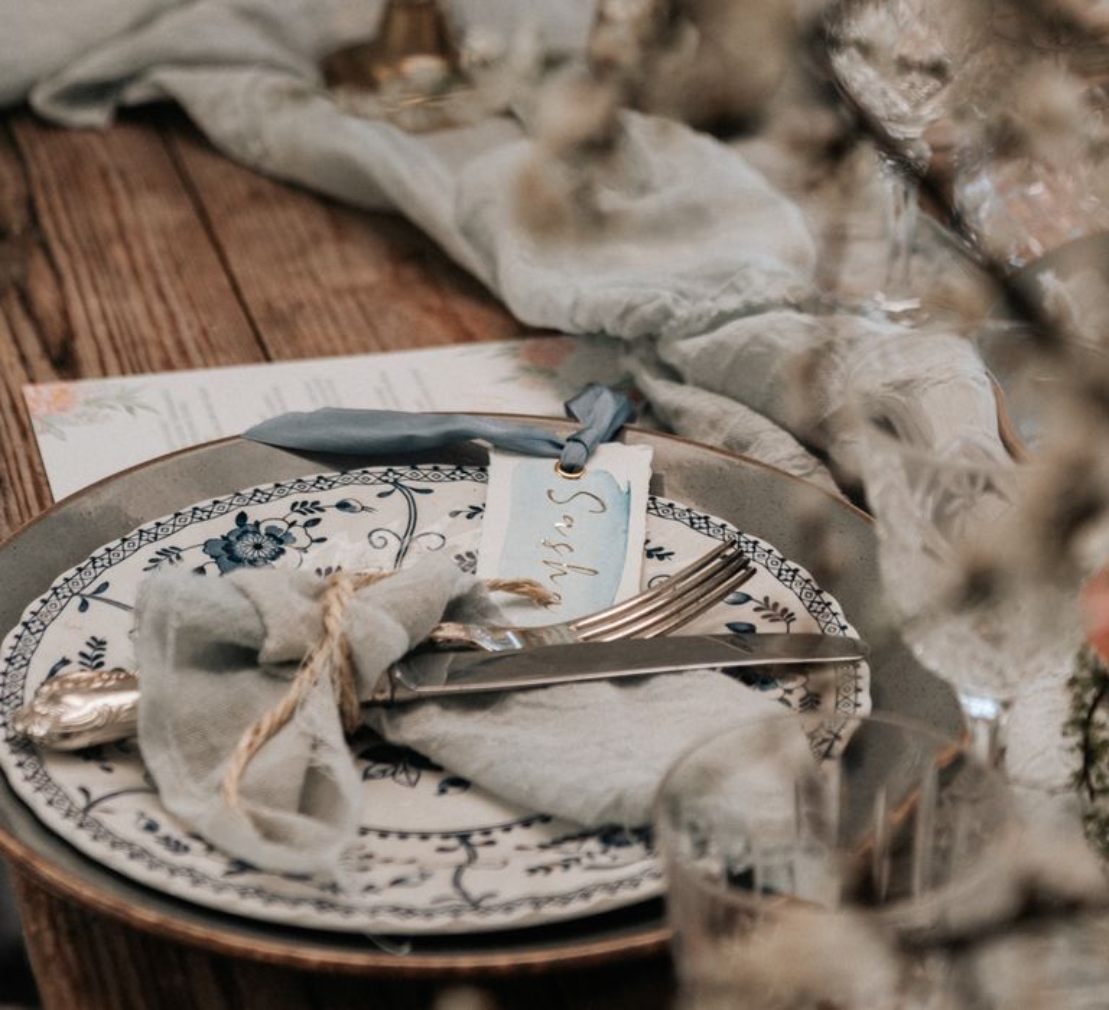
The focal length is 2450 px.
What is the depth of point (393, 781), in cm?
63.0
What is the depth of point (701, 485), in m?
0.776
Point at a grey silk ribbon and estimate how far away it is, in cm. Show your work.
Pixel: (448, 429)
Edge pixels: (243, 435), (633, 417)
Apparent size = sqrt((633 - 243)**2 + (435 - 417)**2) = 390 px
Actual size ~ 12.5 cm
Distance = focal length * actual size / apparent size = 2450 * 12.5 / 390 = 78.5 cm
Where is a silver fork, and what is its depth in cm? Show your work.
Pixel: (636, 616)
Edge pixels: (12, 720), (751, 570)
Apparent size = sqrt((751 - 12)**2 + (720 - 570)**2) = 754 px
Actual size ~ 20.4 cm
Distance = focal length * actual size / apparent size = 2450 * 20.4 / 754 = 66.3 cm
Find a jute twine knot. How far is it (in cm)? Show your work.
Pixel: (332, 670)
Edge pixels: (220, 791), (532, 580)
Apparent size = sqrt((532 - 220)**2 + (791 - 580)**2) = 377 px
Actual size ~ 9.6 cm
Distance = focal length * actual size / apparent size = 2450 * 9.6 / 377 = 62.4 cm
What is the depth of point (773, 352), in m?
0.877
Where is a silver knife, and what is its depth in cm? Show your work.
Pixel: (439, 674)
Edge pixels: (12, 720), (855, 639)
Apparent size = sqrt((855 - 12)**2 + (720 - 639)**2) = 847 px
Actual size ~ 22.1 cm
Distance = focal length * actual size / apparent size = 2450 * 22.1 / 847 = 63.9 cm
